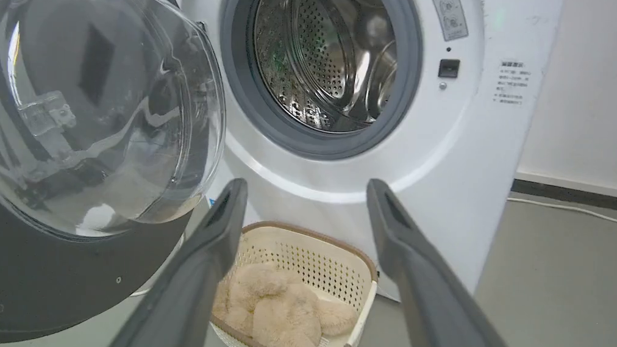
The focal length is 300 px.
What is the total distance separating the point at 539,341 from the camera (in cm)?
54.9

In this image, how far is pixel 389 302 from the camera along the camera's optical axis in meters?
0.631

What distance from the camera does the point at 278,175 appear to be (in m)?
0.606

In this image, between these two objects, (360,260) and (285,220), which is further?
(285,220)

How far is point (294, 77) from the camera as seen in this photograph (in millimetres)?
771

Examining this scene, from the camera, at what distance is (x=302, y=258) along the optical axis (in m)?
0.641

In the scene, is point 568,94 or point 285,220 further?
point 568,94

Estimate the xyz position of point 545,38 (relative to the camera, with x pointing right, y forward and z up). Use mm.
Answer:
(236, 296, 135)

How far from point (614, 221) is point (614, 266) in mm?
180

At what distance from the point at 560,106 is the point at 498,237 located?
14.38 inches

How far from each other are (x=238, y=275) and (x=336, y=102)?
1.783 feet

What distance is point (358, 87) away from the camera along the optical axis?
2.703 feet

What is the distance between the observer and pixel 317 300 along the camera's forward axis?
0.560 m

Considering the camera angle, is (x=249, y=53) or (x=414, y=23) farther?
(x=249, y=53)

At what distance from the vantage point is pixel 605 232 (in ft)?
2.473

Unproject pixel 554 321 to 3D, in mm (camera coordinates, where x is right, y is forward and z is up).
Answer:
(476, 579, -286)

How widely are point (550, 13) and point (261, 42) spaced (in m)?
0.459

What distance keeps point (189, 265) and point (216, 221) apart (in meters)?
0.016

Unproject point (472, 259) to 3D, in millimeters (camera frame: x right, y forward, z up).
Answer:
(252, 467, -132)

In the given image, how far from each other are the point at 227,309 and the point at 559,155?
916 mm

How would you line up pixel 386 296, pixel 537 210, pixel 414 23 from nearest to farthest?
pixel 414 23 < pixel 386 296 < pixel 537 210

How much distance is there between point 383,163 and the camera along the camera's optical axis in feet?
1.571

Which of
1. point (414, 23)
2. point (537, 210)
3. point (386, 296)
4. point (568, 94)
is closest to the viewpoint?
point (414, 23)
